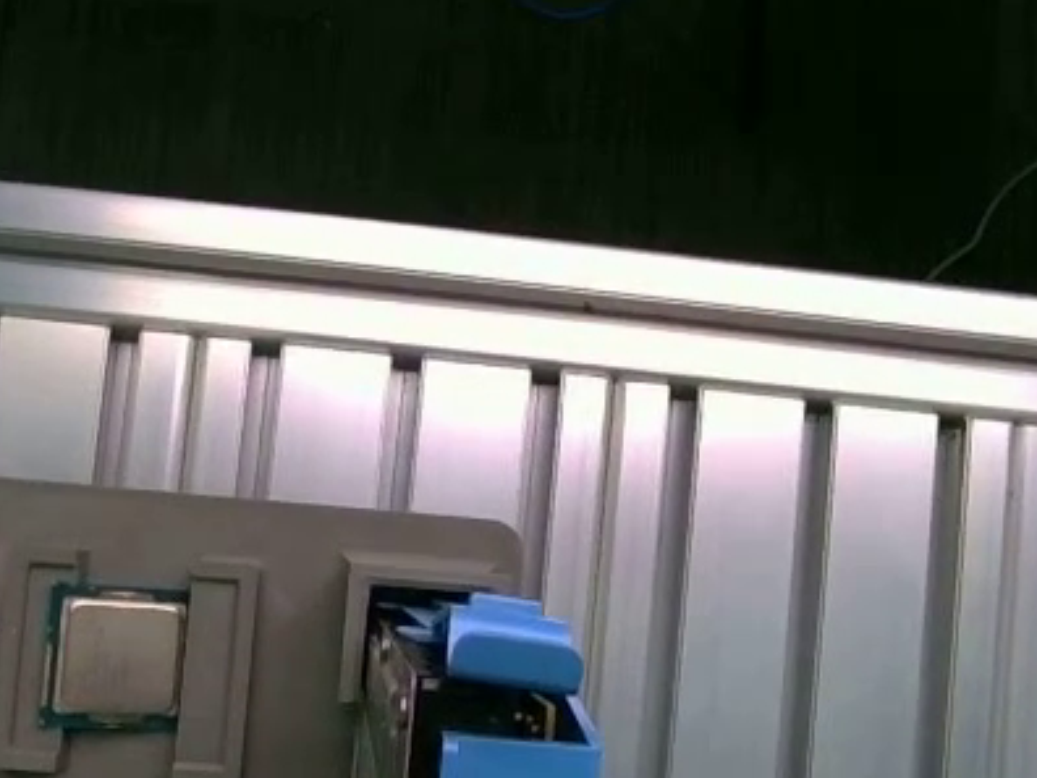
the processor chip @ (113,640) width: 1.3 in.
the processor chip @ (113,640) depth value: 10.4 in.
